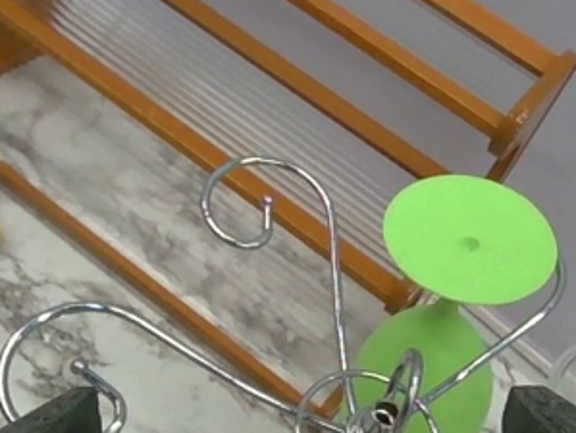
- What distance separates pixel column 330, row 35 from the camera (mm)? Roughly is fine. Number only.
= 660
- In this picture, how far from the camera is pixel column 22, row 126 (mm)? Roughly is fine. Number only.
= 767
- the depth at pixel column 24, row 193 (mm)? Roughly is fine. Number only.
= 694
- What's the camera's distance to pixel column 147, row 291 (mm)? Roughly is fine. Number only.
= 658
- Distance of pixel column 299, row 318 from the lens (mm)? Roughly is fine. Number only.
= 688
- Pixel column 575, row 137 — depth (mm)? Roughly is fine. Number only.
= 607
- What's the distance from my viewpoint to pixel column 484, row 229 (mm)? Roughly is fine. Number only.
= 328
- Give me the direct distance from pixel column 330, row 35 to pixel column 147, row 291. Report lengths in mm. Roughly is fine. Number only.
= 267
